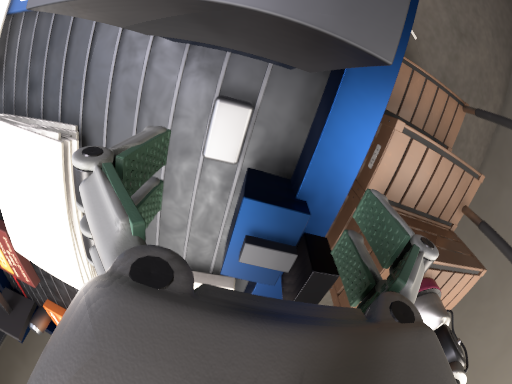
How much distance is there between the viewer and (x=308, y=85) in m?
0.34

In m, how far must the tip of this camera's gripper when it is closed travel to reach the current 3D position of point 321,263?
0.19

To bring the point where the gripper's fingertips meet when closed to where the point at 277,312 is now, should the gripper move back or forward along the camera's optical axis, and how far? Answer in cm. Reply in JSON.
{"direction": "back", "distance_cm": 8.9}

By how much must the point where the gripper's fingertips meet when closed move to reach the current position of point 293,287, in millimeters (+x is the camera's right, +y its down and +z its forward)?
(49, 130, 176)

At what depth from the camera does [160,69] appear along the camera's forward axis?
328mm

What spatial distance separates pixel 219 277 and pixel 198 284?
0.05 meters

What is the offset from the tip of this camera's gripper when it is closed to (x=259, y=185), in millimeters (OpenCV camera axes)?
(2, -14, 225)

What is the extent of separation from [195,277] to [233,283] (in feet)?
0.29

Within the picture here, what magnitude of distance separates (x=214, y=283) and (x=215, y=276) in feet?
0.07

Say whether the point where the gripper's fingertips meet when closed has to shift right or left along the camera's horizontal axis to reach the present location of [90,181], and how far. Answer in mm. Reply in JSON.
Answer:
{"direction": "left", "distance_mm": 55}

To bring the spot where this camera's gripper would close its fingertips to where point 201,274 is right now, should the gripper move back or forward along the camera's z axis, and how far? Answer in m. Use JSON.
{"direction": "forward", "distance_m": 0.384}

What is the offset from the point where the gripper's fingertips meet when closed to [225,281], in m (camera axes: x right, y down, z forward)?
(-0.073, 0.203, 0.378)

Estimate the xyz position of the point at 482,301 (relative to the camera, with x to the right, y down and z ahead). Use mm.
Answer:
(1485, 718, 878)

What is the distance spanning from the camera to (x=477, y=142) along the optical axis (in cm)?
109.6

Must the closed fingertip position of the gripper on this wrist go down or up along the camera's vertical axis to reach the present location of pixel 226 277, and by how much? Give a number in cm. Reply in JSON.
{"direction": "down", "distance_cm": 19.7}

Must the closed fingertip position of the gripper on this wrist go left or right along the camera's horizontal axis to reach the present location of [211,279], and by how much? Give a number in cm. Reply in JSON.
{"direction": "left", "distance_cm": 10.6}

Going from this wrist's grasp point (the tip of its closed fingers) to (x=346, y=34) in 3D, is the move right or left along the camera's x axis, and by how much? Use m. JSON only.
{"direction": "right", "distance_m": 0.039}

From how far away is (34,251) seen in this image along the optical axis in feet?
1.48

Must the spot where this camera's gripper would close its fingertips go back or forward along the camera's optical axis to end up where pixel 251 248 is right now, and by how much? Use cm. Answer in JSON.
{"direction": "forward", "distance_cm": 19.5}

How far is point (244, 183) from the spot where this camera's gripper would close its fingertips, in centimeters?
23.5
